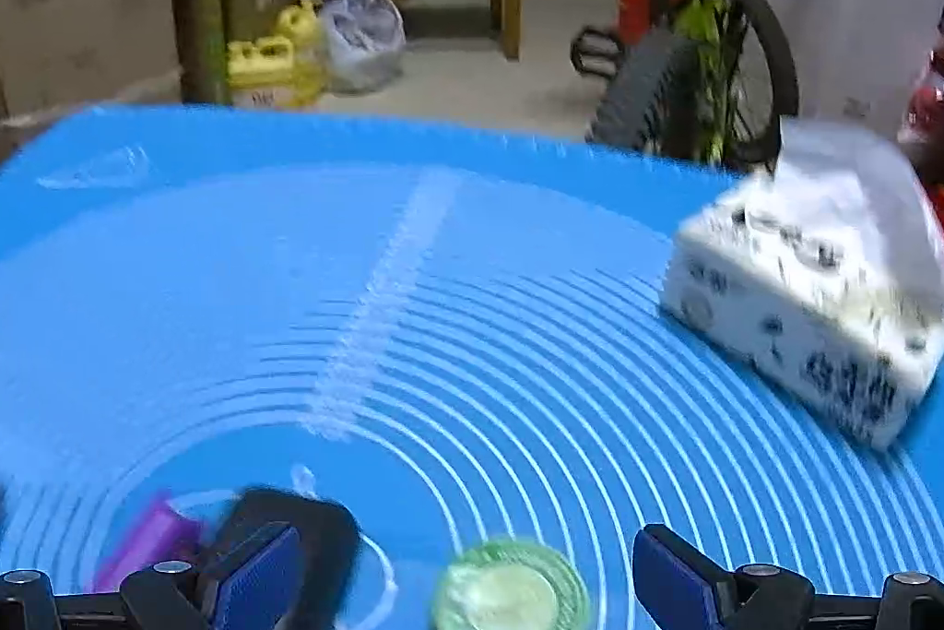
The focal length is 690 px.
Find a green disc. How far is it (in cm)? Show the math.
Location: (510, 612)
Edges: (430, 606), (592, 626)
Size in the image = sqrt((592 - 430)**2 + (626 - 606)**2) = 163 px
Actual size ~ 5.0 cm
Depth = focal length * actual size / size in the image = 690 * 5.0 / 163 = 21.2 cm
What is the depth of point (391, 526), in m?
0.242
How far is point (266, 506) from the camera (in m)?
0.221
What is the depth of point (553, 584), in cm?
20.8
